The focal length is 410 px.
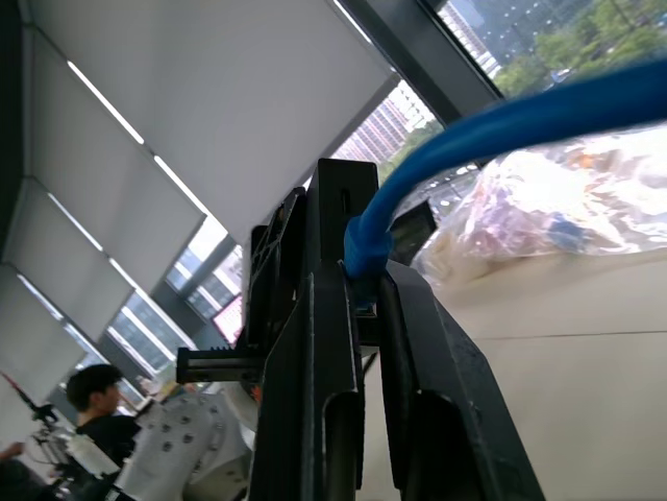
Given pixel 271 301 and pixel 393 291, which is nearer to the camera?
pixel 393 291

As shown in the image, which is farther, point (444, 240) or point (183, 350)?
point (444, 240)

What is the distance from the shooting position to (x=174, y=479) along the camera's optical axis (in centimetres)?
22.9

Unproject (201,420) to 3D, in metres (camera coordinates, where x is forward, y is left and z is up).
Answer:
(0.246, 0.076, -0.102)

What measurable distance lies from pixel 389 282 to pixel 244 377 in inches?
4.58

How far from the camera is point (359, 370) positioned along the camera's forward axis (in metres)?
0.063

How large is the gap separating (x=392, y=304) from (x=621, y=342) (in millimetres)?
277

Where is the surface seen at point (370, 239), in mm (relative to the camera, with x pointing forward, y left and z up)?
(76, -8, 2)

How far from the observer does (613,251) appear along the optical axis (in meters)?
0.346

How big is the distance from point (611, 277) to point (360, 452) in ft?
1.154

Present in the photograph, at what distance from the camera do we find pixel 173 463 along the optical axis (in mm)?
232

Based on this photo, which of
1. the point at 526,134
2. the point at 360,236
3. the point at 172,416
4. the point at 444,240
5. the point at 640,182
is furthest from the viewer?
the point at 444,240

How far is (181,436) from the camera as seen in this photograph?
0.239m

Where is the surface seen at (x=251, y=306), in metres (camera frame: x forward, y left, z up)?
(0.164, 0.030, -0.022)

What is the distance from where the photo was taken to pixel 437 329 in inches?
2.69

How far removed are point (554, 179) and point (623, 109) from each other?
1.528 feet

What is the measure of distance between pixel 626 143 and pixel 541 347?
234mm

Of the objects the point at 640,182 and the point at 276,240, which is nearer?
the point at 276,240

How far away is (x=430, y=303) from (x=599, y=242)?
1.174ft

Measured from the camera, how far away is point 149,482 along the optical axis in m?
0.225

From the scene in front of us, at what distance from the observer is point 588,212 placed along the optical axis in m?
0.381

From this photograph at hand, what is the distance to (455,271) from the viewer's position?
0.532m

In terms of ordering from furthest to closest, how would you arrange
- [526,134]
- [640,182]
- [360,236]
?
1. [640,182]
2. [360,236]
3. [526,134]
